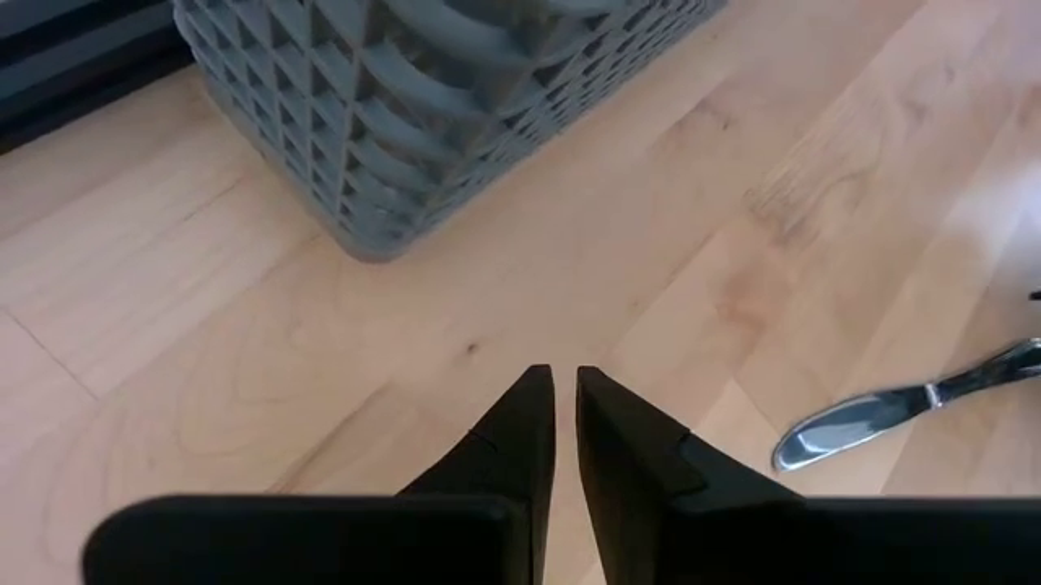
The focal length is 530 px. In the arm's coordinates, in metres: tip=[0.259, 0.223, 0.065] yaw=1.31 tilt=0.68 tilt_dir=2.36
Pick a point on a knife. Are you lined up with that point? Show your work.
Knife: at (866, 415)
Where the gripper would land if lowered straight down: (478, 400)
Offset right in the image ≈ 0.183 m
Offset up in the image ≈ -0.005 m
Image right, in the arm's axes = (cos(yaw), sin(yaw)) = (cos(1.31), sin(1.31)) = (0.258, 0.966)
Image up, in the arm's axes = (-sin(yaw), cos(yaw)) = (-0.966, 0.258)
Move = offset right × image right + offset up × image up = 0.183 × (0.258, 0.966) + (-0.005) × (-0.966, 0.258) = (0.052, 0.175) m
Goal = tip + move = (0.259, 0.223) + (0.052, 0.175) = (0.311, 0.398) m
Distance to move = √(0.052² + 0.175²) = 0.183 m
Lined up (within 0.02 m)? 0.183 ≥ 0.02, so no
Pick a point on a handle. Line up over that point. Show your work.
Handle: at (1014, 366)
Where the gripper would land if lowered straight down: (478, 400)
Offset right in the image ≈ 0.307 m
Offset up in the image ≈ 0.022 m
Image right, in the arm's axes = (cos(yaw), sin(yaw)) = (cos(1.31), sin(1.31)) = (0.258, 0.966)
Image up, in the arm's axes = (-sin(yaw), cos(yaw)) = (-0.966, 0.258)
Move = offset right × image right + offset up × image up = 0.307 × (0.258, 0.966) + 0.022 × (-0.966, 0.258) = (0.058, 0.302) m
Goal = tip + move = (0.259, 0.223) + (0.058, 0.302) = (0.317, 0.525) m
Distance to move = √(0.058² + 0.302²) = 0.308 m
Lined up before the move (within 0.02 m)? 0.308 ≥ 0.02, so no
